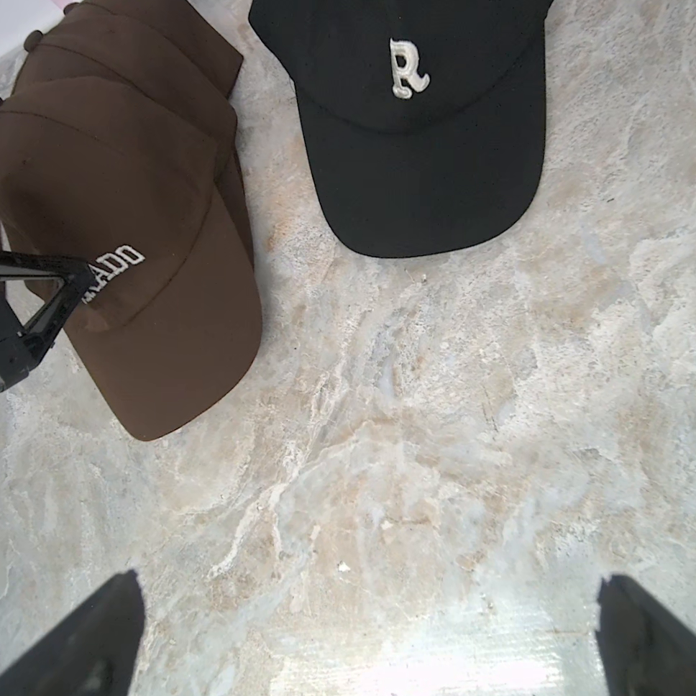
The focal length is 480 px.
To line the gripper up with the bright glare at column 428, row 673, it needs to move 32 millimetres right.
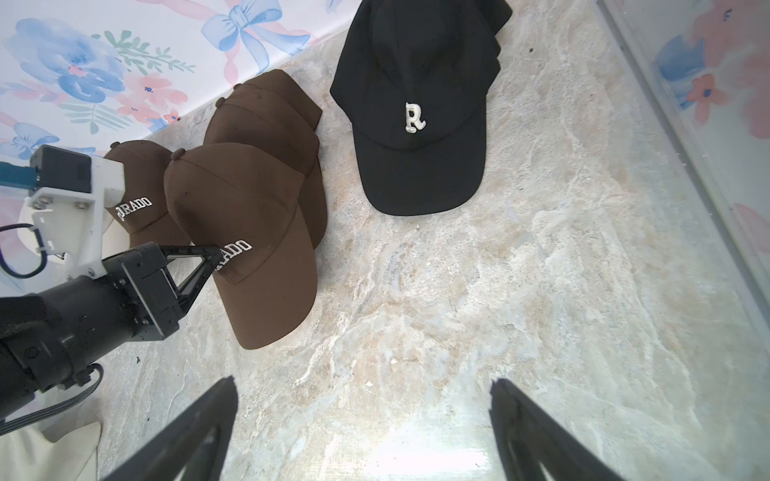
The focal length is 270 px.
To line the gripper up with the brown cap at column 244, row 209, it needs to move 134 millimetres left.
